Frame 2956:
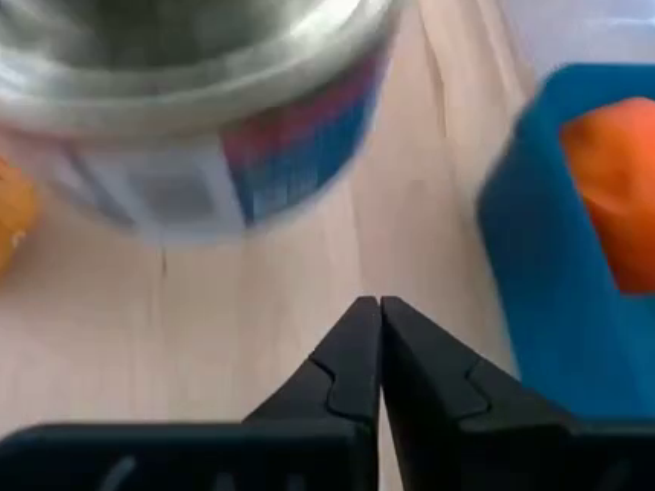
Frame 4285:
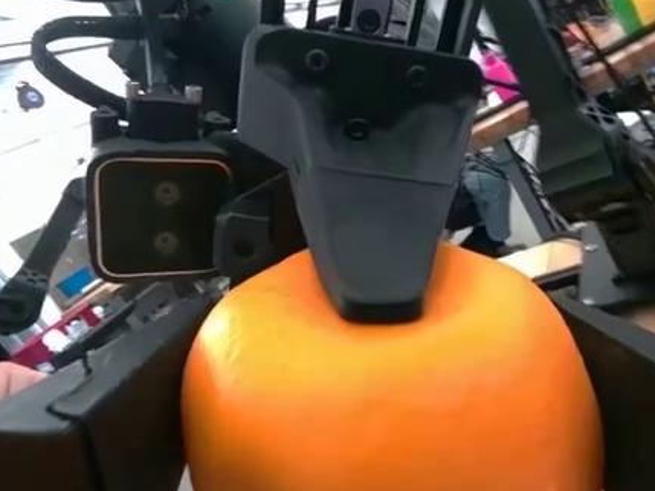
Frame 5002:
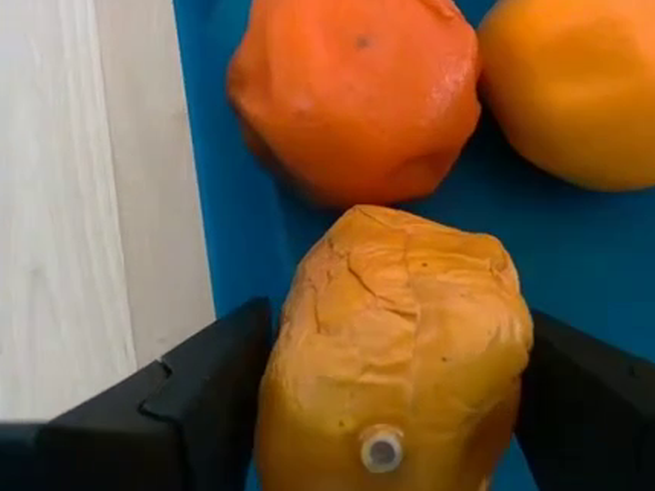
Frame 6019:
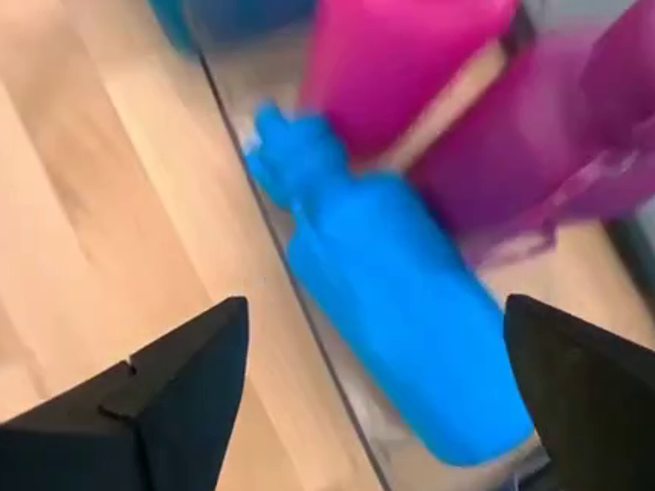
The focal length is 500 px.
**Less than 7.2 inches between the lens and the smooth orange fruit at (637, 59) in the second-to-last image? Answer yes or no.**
yes

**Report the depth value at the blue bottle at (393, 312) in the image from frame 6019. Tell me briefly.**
Estimated at 8.8 inches.

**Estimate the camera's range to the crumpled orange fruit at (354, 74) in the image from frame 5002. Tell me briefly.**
4.3 inches, roughly.

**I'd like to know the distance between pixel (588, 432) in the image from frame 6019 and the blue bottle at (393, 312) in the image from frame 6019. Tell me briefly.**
About 5.7 inches.

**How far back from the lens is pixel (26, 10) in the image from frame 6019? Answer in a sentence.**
It's about 11.0 inches away.

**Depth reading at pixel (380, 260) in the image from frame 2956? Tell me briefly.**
Roughly 7.8 inches from the viewpoint.

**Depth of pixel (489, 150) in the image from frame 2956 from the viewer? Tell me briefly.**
Roughly 8.9 inches.

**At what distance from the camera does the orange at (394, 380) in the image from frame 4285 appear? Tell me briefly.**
Estimated at 2.8 inches.

